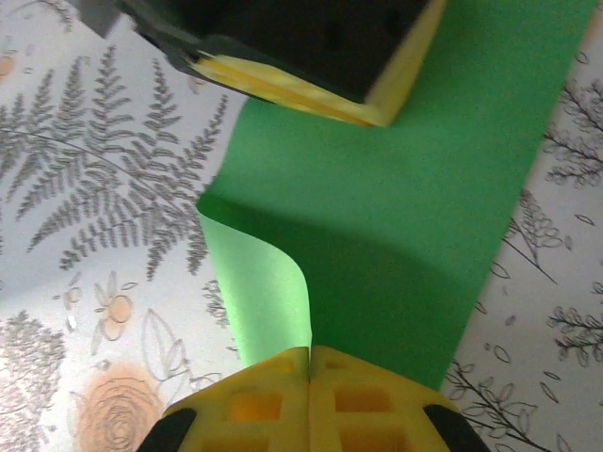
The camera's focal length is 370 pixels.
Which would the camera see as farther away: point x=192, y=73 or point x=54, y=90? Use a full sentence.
Of point x=192, y=73 and point x=54, y=90, the one with the larger depth is point x=54, y=90.
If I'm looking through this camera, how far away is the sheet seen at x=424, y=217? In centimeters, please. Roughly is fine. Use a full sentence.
The sheet seen at x=424, y=217 appears at a camera distance of 12 centimetres.
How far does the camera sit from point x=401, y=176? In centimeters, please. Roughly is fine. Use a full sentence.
Seen from the camera, point x=401, y=176 lies at a depth of 12 centimetres.
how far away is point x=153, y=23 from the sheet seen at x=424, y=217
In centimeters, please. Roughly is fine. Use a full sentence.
A string stretched from the sheet seen at x=424, y=217 to point x=153, y=23 would measure 9 centimetres.
